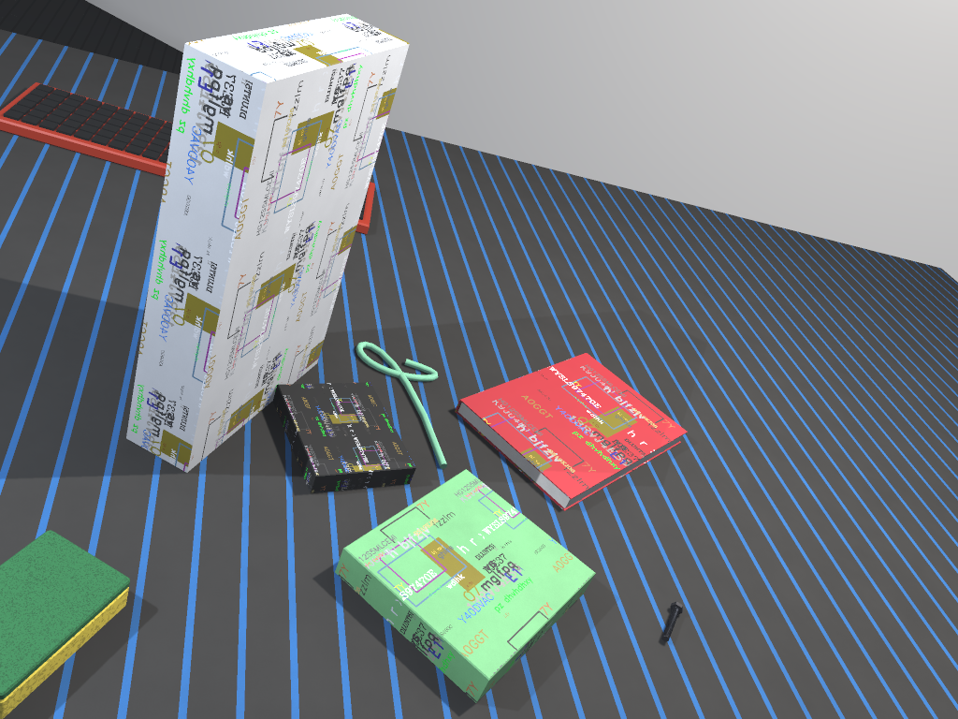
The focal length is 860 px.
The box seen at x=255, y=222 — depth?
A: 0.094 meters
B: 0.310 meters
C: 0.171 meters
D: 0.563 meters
D: 0.563 meters
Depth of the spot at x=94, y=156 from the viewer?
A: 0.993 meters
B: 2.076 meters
A: 0.993 meters
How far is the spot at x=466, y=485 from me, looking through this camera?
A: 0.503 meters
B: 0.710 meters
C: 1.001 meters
B: 0.710 meters
